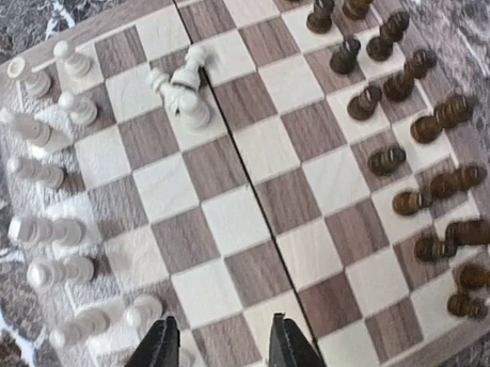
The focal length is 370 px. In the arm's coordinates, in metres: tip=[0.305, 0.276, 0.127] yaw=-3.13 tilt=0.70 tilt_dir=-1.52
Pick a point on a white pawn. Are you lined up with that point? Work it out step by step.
White pawn: at (81, 111)
Spot straight below the gripper: (231, 293)
Error right in the picture ≈ -0.086 m
Error up in the picture ≈ 0.099 m
Picture right, in the arm's axes = (cos(yaw), sin(yaw)) = (cos(-3.13), sin(-3.13)) = (-1.000, -0.012)
Picture up, in the arm's axes = (-sin(yaw), cos(yaw)) = (0.012, -1.000)
Move = error right × picture right + error up × picture up = -0.086 × (-1.000, -0.012) + 0.099 × (0.012, -1.000) = (0.087, -0.098) m
Target = tip + move = (0.305, 0.276) + (0.087, -0.098) = (0.392, 0.178) m
Distance to move = √(0.087² + (-0.098)²) = 0.131 m
Lined up (within 0.02 m)? 0.131 ≥ 0.02, so no
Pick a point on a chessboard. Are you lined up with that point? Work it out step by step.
Chessboard: at (255, 216)
Spot straight below the gripper: (231, 293)
Error right in the picture ≈ 0.012 m
Error up in the picture ≈ 0.041 m
Picture right, in the arm's axes = (cos(yaw), sin(yaw)) = (cos(-3.13), sin(-3.13)) = (-1.000, -0.012)
Picture up, in the arm's axes = (-sin(yaw), cos(yaw)) = (0.012, -1.000)
Move = error right × picture right + error up × picture up = 0.012 × (-1.000, -0.012) + 0.041 × (0.012, -1.000) = (-0.012, -0.041) m
Target = tip + move = (0.305, 0.276) + (-0.012, -0.041) = (0.293, 0.235) m
Distance to move = √((-0.012)² + (-0.041)²) = 0.043 m
Lined up (within 0.02 m)? 0.043 ≥ 0.02, so no
